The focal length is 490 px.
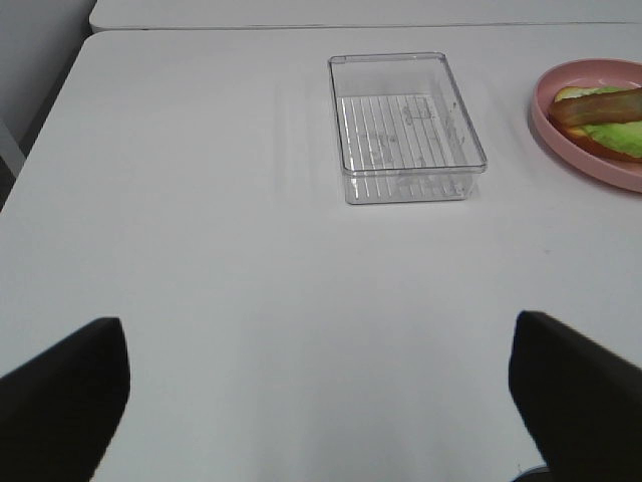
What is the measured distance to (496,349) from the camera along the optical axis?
0.383 meters

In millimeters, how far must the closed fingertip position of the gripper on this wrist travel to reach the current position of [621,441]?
63

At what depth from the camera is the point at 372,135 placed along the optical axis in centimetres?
55.0

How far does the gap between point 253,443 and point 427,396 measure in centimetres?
12.7

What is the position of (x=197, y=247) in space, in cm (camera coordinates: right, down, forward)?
(-11.0, 2.6, 44.5)

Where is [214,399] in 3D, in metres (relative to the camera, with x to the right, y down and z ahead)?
(-0.075, 0.129, 0.357)

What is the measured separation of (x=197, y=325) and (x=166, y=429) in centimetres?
7.9

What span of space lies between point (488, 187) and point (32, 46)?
56.0cm

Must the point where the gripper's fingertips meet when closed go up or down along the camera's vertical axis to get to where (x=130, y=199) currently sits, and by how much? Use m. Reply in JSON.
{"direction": "up", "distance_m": 0.051}

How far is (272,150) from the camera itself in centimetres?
53.2

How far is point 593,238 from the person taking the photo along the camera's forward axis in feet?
1.498

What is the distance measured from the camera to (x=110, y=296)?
0.412m

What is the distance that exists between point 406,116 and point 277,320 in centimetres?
29.7

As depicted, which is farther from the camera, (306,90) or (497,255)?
(306,90)

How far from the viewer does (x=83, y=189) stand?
1.610 feet

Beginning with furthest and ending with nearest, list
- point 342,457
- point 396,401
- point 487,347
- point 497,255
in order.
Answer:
point 497,255
point 487,347
point 396,401
point 342,457

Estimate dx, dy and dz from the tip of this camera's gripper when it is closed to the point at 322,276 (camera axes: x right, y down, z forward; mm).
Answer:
(3, 18, 306)

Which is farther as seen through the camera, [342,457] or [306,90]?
[306,90]

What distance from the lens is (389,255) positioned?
0.442 metres

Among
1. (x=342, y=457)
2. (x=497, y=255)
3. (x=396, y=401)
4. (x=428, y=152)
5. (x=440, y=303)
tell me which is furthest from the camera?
(x=428, y=152)

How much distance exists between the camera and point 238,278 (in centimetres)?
42.4

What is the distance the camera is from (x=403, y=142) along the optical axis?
543 mm

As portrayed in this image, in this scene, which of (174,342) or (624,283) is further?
(624,283)

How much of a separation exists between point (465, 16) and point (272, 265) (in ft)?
1.653

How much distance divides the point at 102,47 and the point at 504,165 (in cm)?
52.5

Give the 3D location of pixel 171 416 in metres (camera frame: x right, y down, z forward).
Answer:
(-0.104, 0.138, 0.349)

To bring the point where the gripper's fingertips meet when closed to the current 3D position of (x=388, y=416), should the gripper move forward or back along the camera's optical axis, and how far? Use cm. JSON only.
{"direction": "forward", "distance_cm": 22.9}
